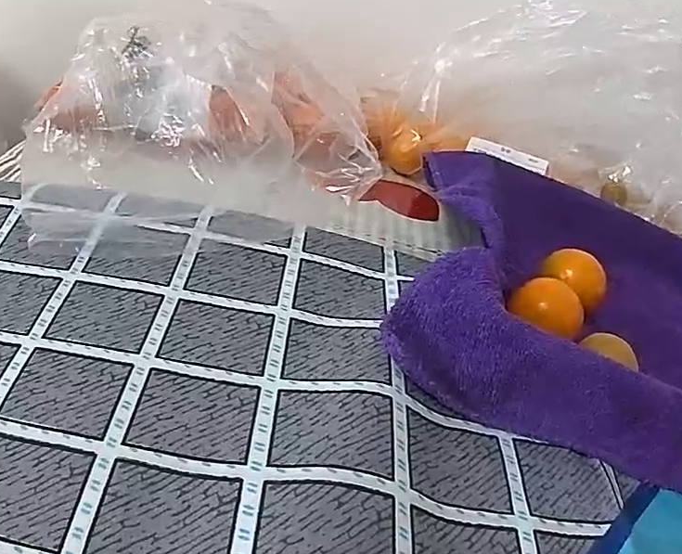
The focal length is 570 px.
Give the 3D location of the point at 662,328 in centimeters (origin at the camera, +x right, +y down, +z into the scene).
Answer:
(18.1, 1.8, 28.6)

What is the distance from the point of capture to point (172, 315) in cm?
20.1

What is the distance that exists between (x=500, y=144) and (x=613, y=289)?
13.7 cm

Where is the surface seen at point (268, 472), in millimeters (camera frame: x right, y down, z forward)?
(-20, 53, 149)

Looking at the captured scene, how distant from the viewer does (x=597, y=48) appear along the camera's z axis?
385 millimetres

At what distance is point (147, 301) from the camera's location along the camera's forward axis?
20.4 cm

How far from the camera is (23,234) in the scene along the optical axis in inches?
8.66

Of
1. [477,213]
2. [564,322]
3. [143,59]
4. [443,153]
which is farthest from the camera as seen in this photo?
[443,153]

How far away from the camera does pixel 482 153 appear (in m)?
0.383

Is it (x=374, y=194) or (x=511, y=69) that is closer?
(x=374, y=194)

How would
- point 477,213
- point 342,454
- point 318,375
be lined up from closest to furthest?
point 342,454 → point 318,375 → point 477,213

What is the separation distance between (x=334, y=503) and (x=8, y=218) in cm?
19.0

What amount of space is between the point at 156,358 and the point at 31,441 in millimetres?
51

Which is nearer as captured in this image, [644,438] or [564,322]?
[644,438]

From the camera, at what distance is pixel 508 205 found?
32.2cm

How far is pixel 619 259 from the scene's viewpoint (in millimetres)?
337

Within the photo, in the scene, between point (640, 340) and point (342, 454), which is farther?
point (640, 340)

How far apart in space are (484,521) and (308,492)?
0.054 metres

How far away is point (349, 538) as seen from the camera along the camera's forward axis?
0.442 feet

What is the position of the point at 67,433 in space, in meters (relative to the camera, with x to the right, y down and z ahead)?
(-0.079, 0.041, 0.146)

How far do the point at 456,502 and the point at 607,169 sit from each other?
348 millimetres

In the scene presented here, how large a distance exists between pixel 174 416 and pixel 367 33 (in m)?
0.379

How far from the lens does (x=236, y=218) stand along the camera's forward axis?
0.255 m
